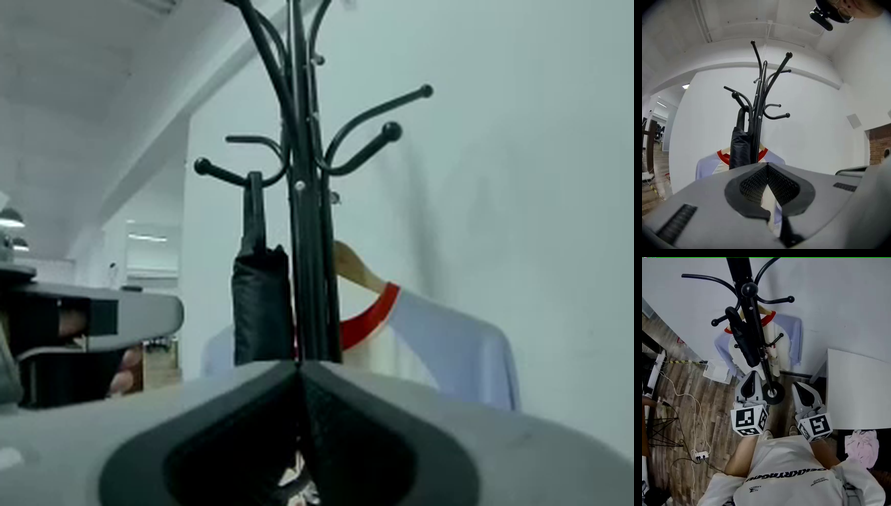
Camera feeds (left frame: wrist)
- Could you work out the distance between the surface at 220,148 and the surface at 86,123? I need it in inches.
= 140.0
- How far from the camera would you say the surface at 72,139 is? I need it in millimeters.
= 3382
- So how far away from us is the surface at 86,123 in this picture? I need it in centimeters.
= 326.1
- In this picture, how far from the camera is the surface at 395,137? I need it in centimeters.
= 29.7
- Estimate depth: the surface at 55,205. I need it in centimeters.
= 425.9
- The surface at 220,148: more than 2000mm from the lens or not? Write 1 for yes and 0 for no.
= 0
